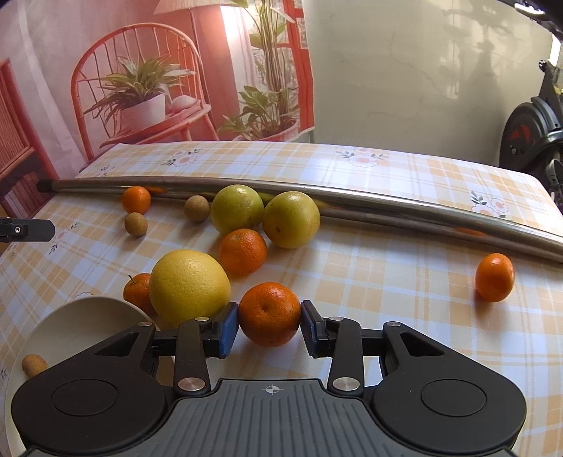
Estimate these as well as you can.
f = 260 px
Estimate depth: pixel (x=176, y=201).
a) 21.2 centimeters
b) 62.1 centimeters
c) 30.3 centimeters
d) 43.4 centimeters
c) 30.3 centimeters

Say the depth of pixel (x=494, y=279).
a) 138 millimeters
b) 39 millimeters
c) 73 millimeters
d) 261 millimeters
a) 138 millimeters

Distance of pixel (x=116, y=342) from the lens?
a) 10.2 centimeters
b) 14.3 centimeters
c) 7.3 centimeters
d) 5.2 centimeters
c) 7.3 centimeters

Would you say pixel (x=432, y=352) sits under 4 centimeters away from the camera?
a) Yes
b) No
b) No

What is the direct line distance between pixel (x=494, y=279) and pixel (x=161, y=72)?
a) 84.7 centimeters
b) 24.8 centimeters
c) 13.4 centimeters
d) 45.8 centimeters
a) 84.7 centimeters

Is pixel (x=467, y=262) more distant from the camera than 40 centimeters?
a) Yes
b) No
b) No

